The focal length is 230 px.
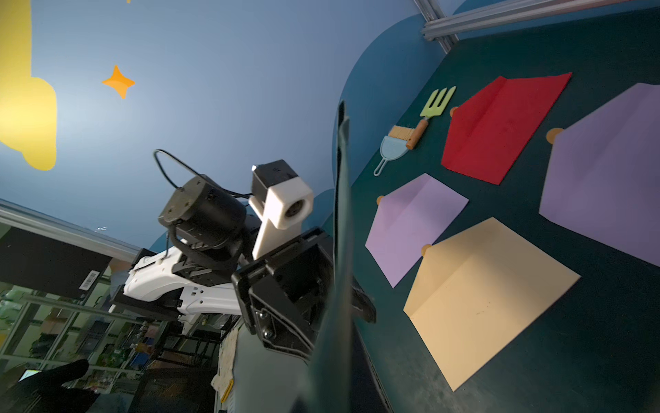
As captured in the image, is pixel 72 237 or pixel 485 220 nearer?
pixel 485 220

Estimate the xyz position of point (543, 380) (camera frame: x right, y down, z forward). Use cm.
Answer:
(25.2, 20.8, 27.4)

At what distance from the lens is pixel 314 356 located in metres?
0.073

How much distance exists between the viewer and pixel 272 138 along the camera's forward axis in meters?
0.667

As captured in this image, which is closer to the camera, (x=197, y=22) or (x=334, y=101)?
(x=197, y=22)

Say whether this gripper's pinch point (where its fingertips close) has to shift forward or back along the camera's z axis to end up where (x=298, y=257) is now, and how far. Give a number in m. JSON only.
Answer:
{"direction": "forward", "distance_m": 0.114}

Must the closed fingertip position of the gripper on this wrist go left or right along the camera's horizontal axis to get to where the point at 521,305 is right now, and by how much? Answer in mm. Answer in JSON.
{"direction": "right", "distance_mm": 262}

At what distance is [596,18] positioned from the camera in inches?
16.57

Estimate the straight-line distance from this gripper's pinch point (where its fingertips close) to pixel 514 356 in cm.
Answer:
34.8

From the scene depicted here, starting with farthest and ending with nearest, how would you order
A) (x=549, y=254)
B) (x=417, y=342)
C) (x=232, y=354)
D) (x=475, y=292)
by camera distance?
(x=232, y=354), (x=417, y=342), (x=475, y=292), (x=549, y=254)

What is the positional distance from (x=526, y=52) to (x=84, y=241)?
1133 mm

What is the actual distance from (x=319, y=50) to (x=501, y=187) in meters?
0.518

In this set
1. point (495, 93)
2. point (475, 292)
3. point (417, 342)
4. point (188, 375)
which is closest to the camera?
point (475, 292)

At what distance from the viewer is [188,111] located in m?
0.582

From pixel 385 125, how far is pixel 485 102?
0.972ft

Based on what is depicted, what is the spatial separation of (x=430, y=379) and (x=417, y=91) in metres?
0.688

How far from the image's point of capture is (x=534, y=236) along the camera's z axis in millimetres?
343

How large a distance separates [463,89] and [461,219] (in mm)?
340

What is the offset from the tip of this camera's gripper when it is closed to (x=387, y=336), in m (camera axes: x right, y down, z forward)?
(0.109, 0.204, 0.346)

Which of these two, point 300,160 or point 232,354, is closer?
point 300,160

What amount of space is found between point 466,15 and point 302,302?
0.734 meters

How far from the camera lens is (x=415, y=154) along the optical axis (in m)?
0.614

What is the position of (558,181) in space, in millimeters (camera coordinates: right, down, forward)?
(342, -15, 347)

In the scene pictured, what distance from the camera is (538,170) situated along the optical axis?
0.378m

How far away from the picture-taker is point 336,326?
3.26 inches

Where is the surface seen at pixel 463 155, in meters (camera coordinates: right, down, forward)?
(0.284, -0.075, 0.494)

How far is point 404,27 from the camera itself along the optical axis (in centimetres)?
64.9
